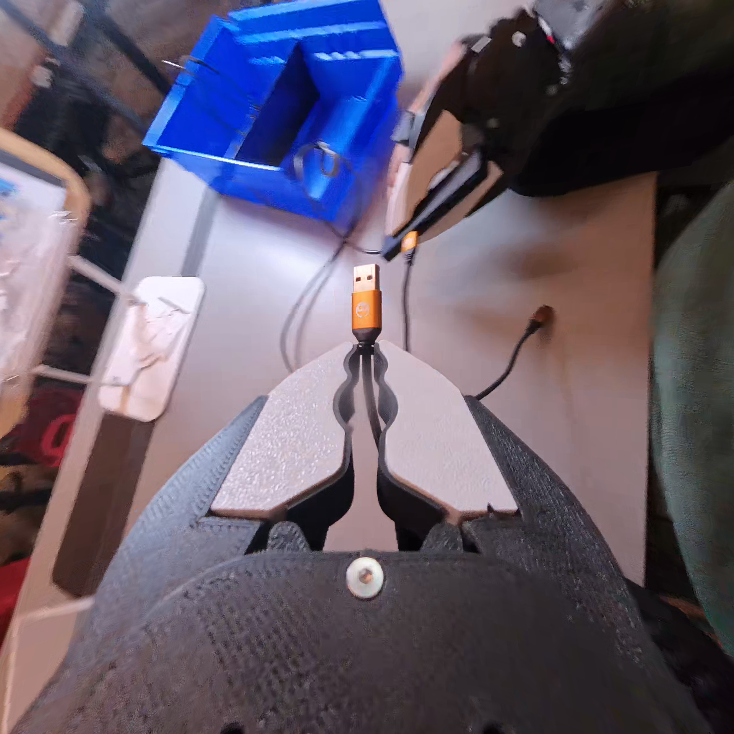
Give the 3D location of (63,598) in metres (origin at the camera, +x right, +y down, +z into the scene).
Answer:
(-0.434, 0.331, 0.440)

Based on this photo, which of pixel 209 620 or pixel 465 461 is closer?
pixel 209 620

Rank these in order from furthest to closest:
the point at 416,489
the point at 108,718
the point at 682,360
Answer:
the point at 682,360 → the point at 416,489 → the point at 108,718

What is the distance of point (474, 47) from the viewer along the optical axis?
198mm

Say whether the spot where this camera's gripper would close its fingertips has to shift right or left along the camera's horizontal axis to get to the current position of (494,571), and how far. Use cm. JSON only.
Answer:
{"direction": "right", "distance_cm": 2.1}

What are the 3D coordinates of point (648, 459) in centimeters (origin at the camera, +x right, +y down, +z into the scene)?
(21.6, 7.1, 23.6)

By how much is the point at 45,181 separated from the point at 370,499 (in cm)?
50.5

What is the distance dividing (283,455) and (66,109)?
8.130ft

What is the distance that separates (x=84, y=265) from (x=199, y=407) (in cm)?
24.2

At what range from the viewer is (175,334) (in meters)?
0.463

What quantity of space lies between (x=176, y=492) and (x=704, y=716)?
322 millimetres

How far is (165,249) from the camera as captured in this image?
1.771 ft

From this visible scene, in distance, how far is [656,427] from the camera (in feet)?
0.772

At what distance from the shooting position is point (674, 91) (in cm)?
26.4

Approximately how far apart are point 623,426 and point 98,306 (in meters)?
2.541

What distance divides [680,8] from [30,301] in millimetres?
621

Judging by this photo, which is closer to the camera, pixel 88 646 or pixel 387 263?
pixel 88 646

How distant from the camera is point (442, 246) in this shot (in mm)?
337

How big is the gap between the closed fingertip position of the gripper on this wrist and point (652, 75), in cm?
33.4

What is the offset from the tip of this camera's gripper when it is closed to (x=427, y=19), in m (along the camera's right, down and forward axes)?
(0.084, -0.468, 0.279)

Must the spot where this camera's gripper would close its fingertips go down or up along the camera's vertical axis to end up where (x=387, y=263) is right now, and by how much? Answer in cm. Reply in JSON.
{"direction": "up", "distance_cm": 11.2}

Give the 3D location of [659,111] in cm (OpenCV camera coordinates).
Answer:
(25.2, -22.0, 26.6)

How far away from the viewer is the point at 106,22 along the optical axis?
62.34 inches

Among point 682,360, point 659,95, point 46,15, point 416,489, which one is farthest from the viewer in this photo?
point 46,15

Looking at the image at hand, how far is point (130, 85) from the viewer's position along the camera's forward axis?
2438 millimetres

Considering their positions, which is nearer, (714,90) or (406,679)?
(406,679)

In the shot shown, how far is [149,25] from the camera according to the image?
2.696 metres
